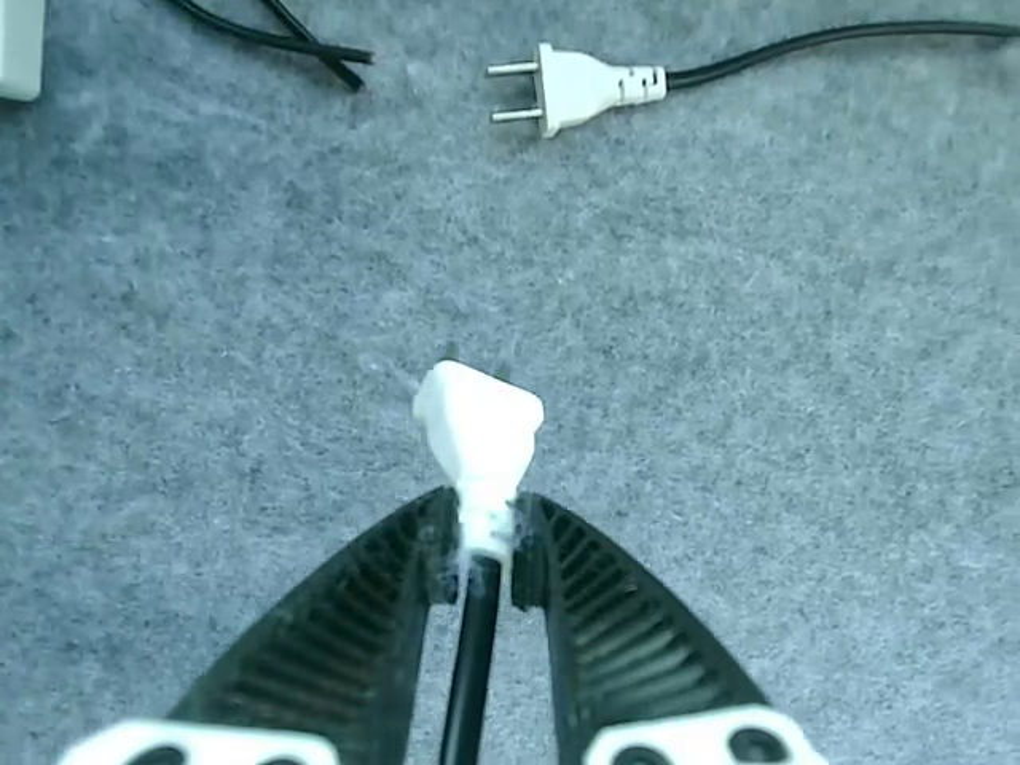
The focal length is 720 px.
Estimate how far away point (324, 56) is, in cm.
19.8
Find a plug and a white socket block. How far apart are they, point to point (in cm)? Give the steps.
Plug: pixel (579, 86), depth ≈ 20.1 cm
White socket block: pixel (16, 70), depth ≈ 18.9 cm
Difference across the image ≈ 15.0 cm
Depth difference = 20.1 - 18.9 = 1.2 cm
Distance = √(difference across the image² + depth difference²) = √(15.0² + 1.2²) = 15.0 cm
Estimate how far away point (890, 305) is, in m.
0.232
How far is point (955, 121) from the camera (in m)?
0.224
